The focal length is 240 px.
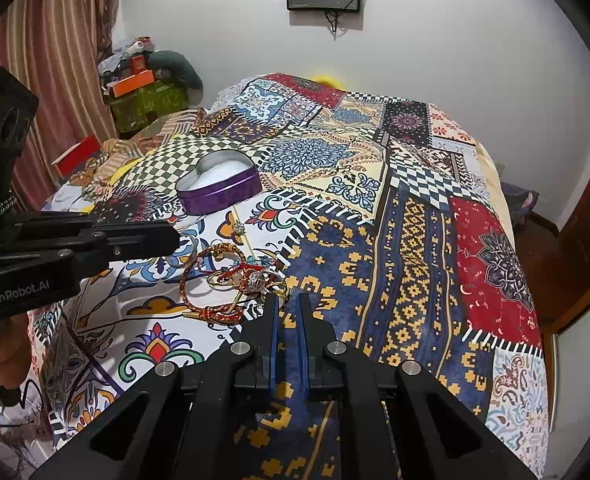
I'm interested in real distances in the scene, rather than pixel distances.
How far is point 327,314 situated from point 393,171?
0.215 meters

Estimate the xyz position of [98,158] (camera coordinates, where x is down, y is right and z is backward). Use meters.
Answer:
(-0.352, -0.832, -0.734)

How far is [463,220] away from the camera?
0.795 feet

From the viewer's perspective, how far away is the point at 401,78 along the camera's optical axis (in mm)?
1035

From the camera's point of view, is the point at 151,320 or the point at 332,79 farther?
the point at 332,79

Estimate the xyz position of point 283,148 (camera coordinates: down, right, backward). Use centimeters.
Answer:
(-13.6, -1.6, -34.0)

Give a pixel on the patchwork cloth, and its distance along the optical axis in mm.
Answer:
(426, 226), 228 mm

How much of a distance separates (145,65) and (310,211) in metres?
1.632

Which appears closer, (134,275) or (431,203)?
(134,275)

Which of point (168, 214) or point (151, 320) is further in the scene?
point (168, 214)

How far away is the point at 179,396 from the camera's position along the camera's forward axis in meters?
0.058

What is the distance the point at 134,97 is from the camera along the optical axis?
1.094 m

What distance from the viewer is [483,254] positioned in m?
0.201

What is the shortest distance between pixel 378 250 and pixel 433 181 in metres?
0.182

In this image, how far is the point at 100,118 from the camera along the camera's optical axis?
3.847 ft

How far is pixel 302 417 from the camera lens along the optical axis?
0.284 ft

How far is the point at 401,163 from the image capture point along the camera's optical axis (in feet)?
1.084

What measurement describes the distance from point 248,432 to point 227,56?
1.779 metres
